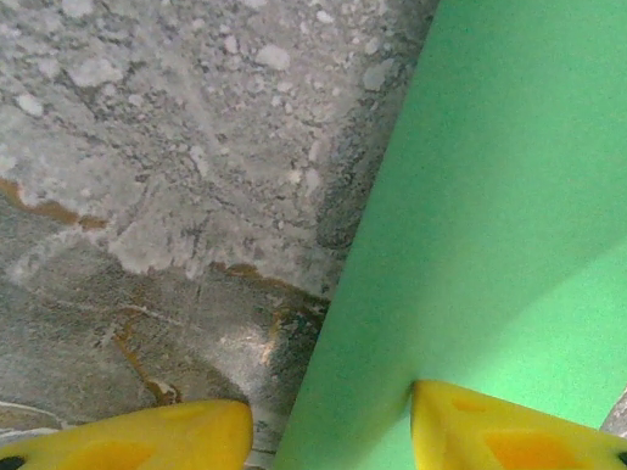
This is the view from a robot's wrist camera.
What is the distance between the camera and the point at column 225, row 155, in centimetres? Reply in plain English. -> Depth: 6.8cm.
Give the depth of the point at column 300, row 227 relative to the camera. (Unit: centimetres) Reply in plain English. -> 7.6cm, roughly.
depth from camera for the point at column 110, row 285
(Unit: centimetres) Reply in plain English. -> I'd say 7.1cm.
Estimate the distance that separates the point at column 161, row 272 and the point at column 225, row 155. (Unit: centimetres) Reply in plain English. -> approx 2.1cm
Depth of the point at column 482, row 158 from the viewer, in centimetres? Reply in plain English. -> Roughly 8.0cm.
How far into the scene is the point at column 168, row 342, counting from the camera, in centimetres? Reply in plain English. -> Approximately 7.8cm.
